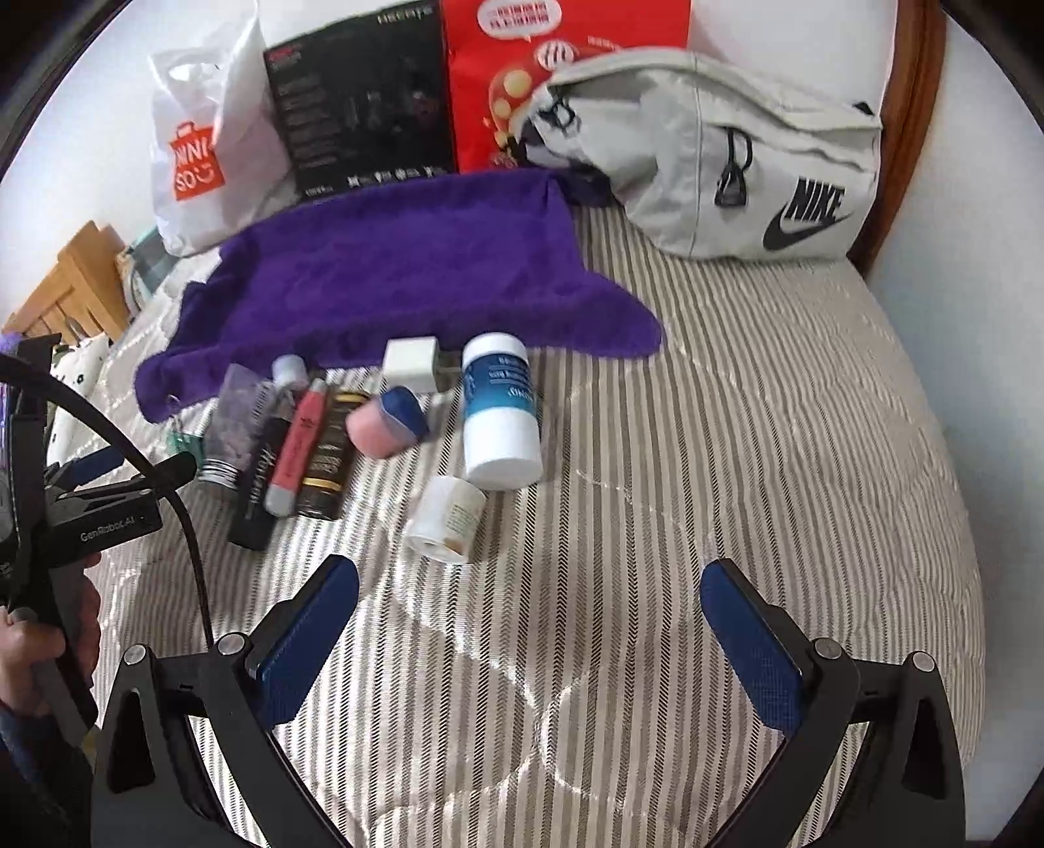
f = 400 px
Using screen coordinates where y increases downward, is the dy needed to move a cursor from the blue-and-white bottle at (501,411) to the grey Nike pouch positive or negative? Negative
If we want the grey Nike pouch and the white cube at (412,364) less likely to touch, which way should the grey Nike pouch be nudged sideways in the picture, right or left? Right
Would you need to subtract from the grey Nike pouch's x-coordinate to reach the centre's x? Yes
